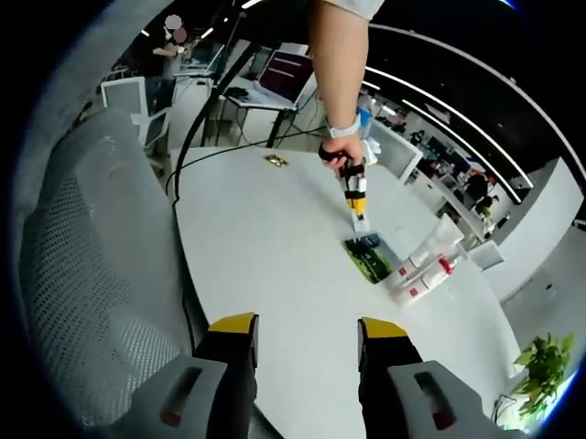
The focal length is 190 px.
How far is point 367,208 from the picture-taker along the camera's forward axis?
0.579 meters

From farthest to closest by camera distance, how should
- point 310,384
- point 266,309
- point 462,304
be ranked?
point 462,304, point 266,309, point 310,384

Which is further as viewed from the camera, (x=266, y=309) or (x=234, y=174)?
(x=234, y=174)

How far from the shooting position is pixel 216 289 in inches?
9.18

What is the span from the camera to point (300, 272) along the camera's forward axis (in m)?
0.312

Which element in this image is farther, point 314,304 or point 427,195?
point 427,195

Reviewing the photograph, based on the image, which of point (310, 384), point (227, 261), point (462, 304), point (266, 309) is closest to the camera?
point (310, 384)

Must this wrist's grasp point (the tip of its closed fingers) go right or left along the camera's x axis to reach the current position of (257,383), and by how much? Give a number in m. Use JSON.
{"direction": "left", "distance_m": 0.066}

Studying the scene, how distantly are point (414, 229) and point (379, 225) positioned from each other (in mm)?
217

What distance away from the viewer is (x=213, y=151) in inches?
18.54

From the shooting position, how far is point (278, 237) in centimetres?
34.8

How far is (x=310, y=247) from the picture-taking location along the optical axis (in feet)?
1.189

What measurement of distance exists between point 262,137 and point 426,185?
80.19 inches

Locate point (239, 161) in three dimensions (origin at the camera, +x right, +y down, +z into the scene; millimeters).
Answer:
(-178, -182, 480)

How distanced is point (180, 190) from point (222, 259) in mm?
183

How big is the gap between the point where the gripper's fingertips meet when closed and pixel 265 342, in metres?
0.134

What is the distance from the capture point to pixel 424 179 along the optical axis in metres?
2.004

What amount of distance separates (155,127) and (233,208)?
1.407 meters

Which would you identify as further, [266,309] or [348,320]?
[348,320]

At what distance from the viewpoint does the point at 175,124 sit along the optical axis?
1.253m

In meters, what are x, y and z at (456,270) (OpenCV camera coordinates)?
(0.604, 0.166, 0.590)

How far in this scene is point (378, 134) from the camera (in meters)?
1.128

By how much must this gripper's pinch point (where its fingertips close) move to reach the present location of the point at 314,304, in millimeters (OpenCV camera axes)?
(3, 59, 151)

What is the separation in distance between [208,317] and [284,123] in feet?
12.717

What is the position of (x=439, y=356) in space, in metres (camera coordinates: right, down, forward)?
(0.294, 0.279, 0.277)

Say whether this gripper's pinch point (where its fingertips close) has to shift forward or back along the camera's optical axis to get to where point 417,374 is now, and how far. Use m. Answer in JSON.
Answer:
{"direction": "back", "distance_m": 0.083}

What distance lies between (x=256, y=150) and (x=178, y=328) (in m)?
0.539
